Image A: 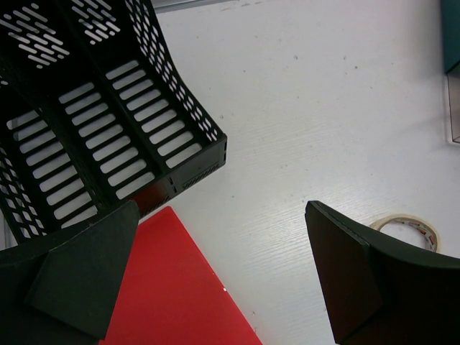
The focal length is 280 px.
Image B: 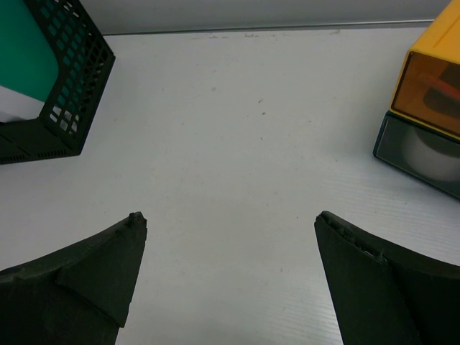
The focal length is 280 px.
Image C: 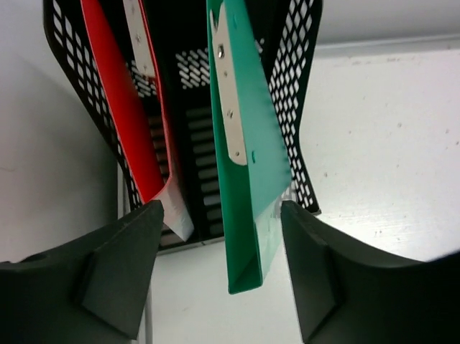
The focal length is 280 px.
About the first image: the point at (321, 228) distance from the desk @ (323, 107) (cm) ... 37
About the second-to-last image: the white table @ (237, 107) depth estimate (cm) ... 44
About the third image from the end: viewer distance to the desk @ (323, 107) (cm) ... 45
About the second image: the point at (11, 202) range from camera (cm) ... 44
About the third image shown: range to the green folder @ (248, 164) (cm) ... 16
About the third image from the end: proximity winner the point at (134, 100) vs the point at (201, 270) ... point at (201, 270)
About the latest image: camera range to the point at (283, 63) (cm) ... 36
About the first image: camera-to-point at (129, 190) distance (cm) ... 39
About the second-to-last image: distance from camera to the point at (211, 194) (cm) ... 37
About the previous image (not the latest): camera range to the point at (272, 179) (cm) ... 36
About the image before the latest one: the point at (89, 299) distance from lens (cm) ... 9
